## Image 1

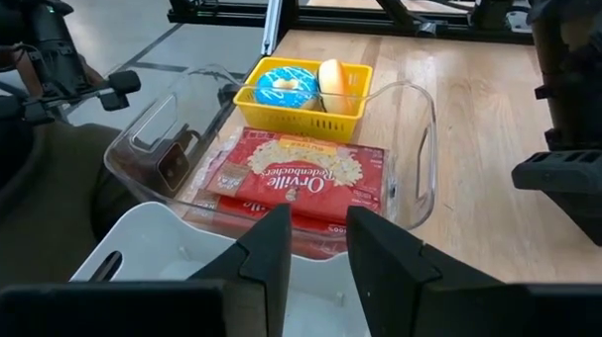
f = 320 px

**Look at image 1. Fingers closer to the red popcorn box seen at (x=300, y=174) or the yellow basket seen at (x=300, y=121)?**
Go with the red popcorn box.

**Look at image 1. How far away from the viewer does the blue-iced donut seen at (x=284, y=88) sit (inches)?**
Estimated at 14.7 in.

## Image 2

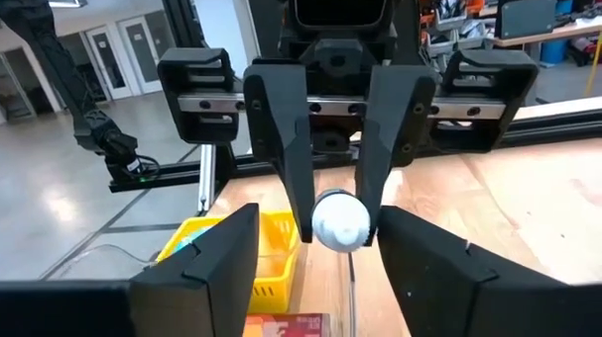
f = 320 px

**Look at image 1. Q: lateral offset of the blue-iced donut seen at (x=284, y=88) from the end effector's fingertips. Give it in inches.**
About 0.5 in to the left, I think.

